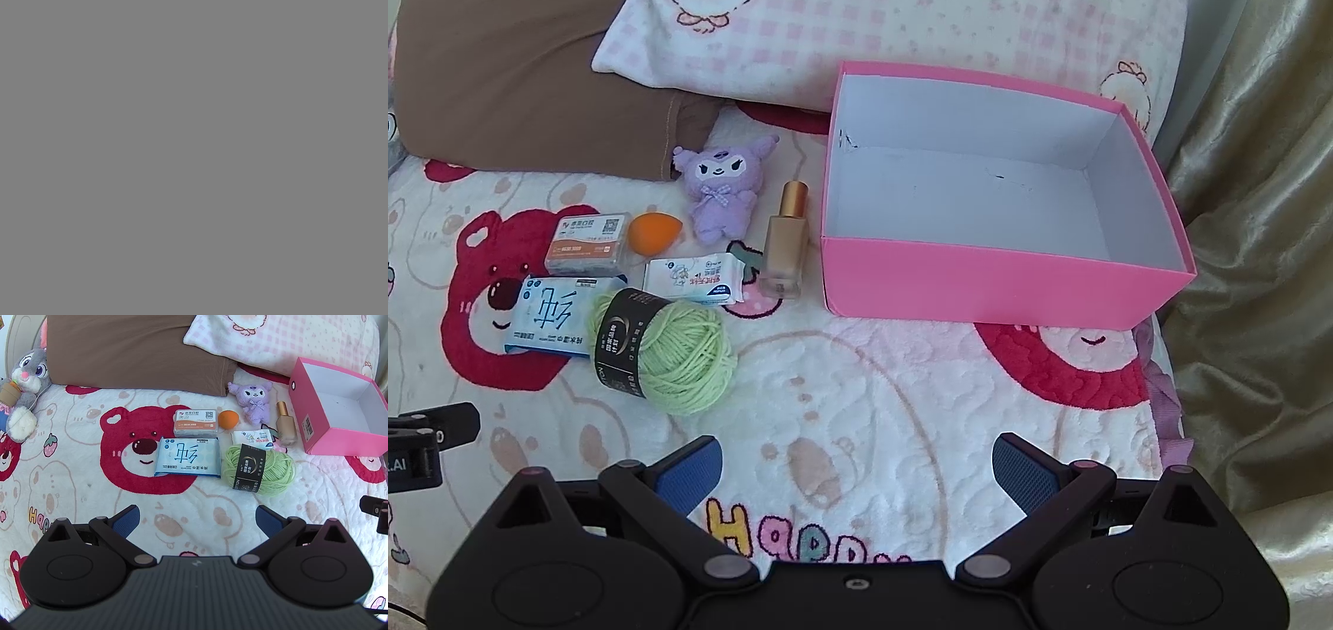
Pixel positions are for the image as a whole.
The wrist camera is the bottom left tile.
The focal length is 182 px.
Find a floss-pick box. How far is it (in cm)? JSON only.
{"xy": [196, 423], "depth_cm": 35.5}
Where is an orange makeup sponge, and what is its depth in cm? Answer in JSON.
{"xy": [228, 418], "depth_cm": 35.6}
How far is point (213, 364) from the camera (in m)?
0.37
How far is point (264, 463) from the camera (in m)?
0.27
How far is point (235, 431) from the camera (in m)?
0.35
